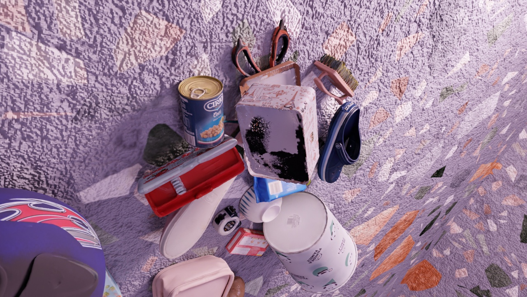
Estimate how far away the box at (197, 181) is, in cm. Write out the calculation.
Edge pixels: (138, 192), (236, 140)
Real size across the view ≈ 21.1 cm
Apparent size = √((236 - 138)² + (192 - 140)²) = 111 px
Focal length ≈ 380 px
Depth = focal length × real size / apparent size = 380 × 21.1 / 111 = 72.2 cm
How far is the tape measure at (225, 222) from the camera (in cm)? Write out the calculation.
Edge pixels: (213, 226), (235, 209)
Real size across the view ≈ 7.1 cm
Apparent size = √((235 - 213)² + (226 - 209)²) = 28 px
Depth = focal length × real size / apparent size = 380 × 7.1 / 28 = 96.4 cm
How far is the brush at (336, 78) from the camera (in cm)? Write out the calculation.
Edge pixels: (322, 57), (352, 96)
Real size across the view ≈ 11.4 cm
Apparent size = √((352 - 322)² + (96 - 57)²) = 49 px
Depth = focal length × real size / apparent size = 380 × 11.4 / 49 = 88.4 cm
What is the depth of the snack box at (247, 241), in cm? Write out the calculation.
Edge pixels: (228, 241), (268, 245)
Real size across the view ≈ 11.4 cm
Apparent size = √((268 - 228)² + (245 - 241)²) = 40 px
Depth = focal length × real size / apparent size = 380 × 11.4 / 40 = 108.3 cm
